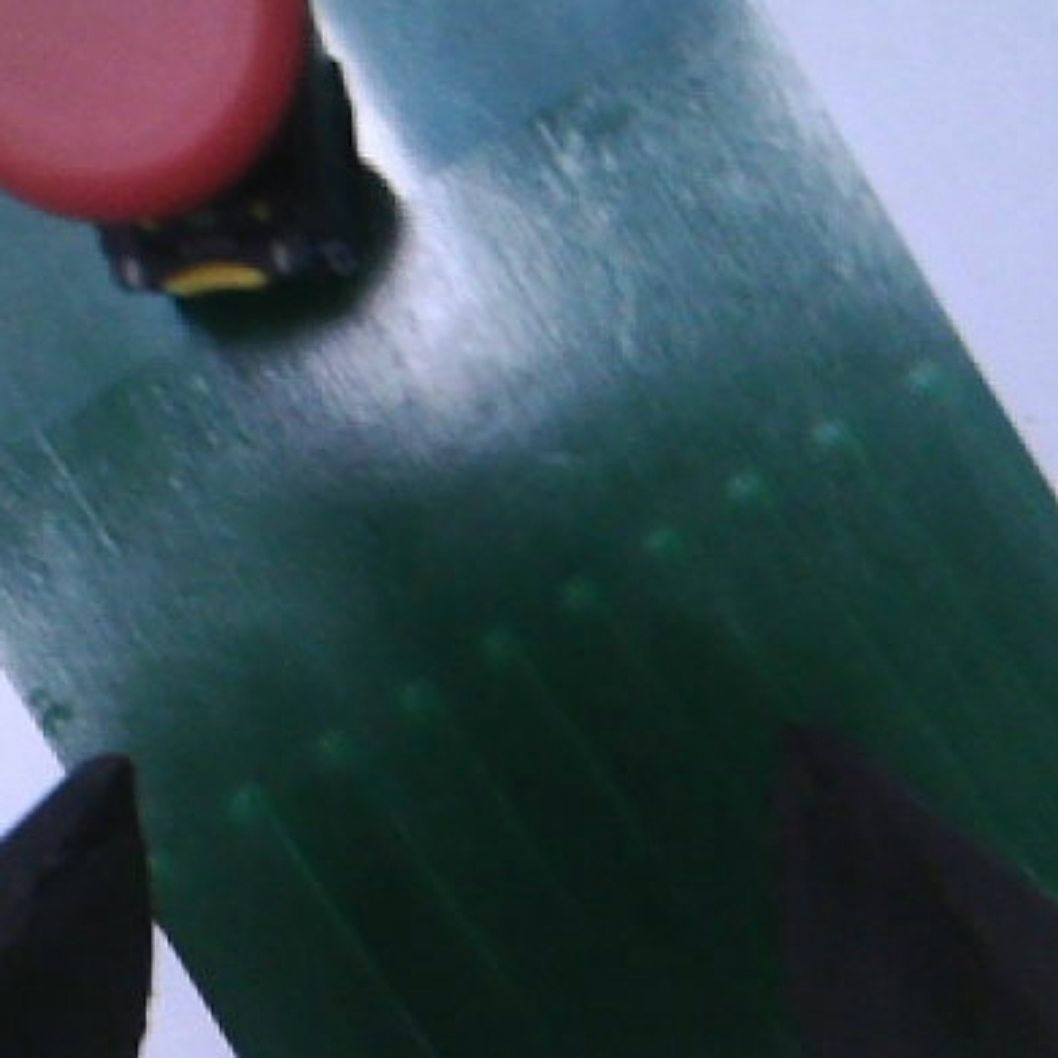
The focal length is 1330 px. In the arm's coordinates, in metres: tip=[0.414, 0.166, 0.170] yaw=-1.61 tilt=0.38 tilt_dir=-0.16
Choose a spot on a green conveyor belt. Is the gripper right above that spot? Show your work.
Green conveyor belt: at (450, 580)
Going straight down, the gripper lands at: (451, 710)
Gap right in the image ≈ 0.001 m
Gap up in the image ≈ 0.019 m
Image right, in the arm's axes = (cos(yaw), sin(yaw)) = (cos(-1.61), sin(-1.61)) = (-0.039, -0.999)
Image up, in the arm's axes = (-sin(yaw), cos(yaw)) = (0.999, -0.039)
Move = gap right * image right + gap up * image up = 0.001 * (-0.039, -0.999) + 0.019 * (0.999, -0.039) = (0.019, -0.002) m
Target = tip + move = (0.414, 0.166) + (0.019, -0.002) = (0.433, 0.164) m
Length of the move = sqrt(0.019^2 + (-0.002)^2) = 0.019 m
Lined up (within 0.02 m)? 0.019 < 0.02, so yes
